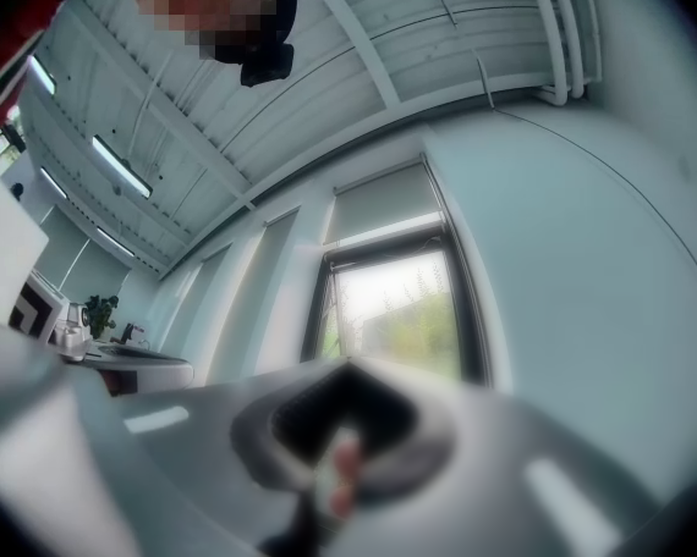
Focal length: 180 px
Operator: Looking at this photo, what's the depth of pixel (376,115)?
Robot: About 100.4 centimeters
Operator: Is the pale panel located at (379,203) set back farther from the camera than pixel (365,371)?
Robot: Yes
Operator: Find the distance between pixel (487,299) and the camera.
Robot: About 44.6 centimeters
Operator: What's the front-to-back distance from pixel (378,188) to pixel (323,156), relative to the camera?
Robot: About 19.7 centimeters
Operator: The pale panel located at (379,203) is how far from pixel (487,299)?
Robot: About 86.6 centimeters
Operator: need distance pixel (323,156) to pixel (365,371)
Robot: About 170.1 centimeters
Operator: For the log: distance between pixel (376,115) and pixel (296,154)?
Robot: About 85.0 centimeters
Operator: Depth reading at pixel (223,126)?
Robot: About 125.3 centimeters
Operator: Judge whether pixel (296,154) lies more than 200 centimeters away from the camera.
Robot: No
